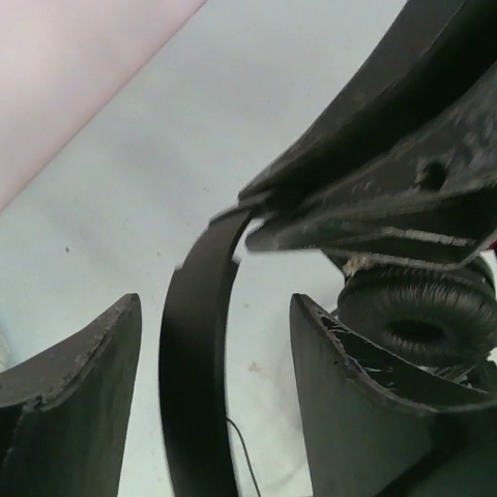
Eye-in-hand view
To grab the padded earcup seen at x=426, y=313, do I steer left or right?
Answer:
right
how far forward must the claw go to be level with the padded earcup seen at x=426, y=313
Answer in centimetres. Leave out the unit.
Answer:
1.1
